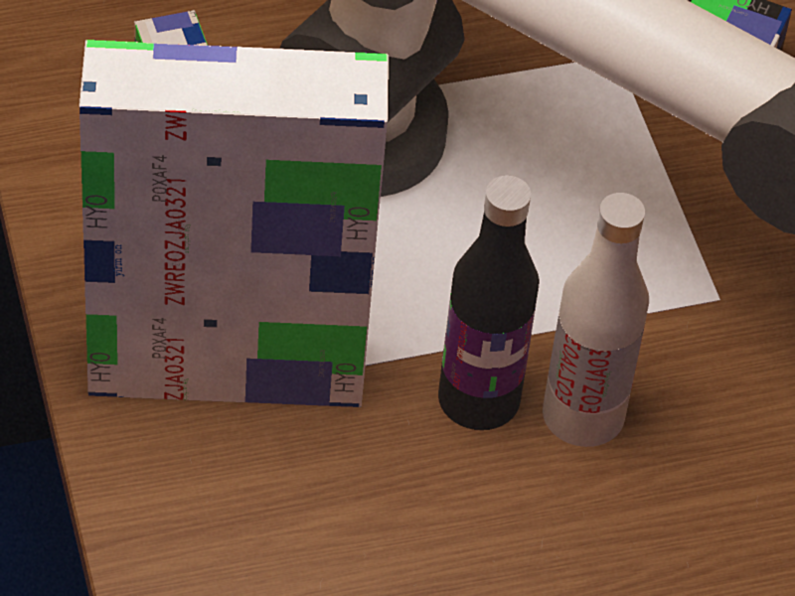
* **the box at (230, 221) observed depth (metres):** 2.01
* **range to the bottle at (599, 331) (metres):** 2.06
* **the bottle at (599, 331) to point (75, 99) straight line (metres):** 0.51
